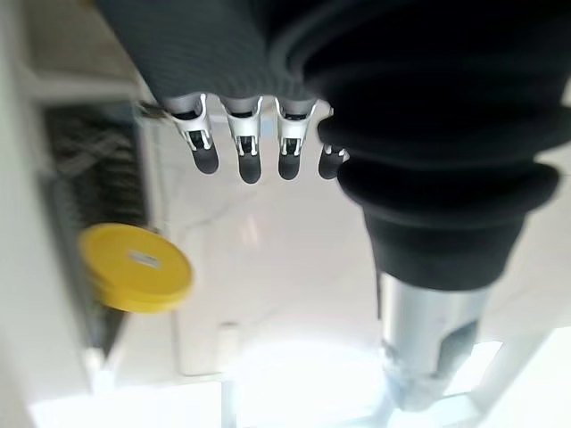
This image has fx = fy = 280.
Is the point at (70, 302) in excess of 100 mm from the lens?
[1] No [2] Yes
[2] Yes
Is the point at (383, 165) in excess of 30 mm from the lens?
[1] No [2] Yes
[2] Yes
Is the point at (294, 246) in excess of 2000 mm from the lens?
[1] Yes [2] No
[2] No
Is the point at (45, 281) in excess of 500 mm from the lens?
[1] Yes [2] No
[2] No
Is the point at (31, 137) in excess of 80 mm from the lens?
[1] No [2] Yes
[2] Yes
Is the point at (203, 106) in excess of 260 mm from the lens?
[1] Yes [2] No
[2] No
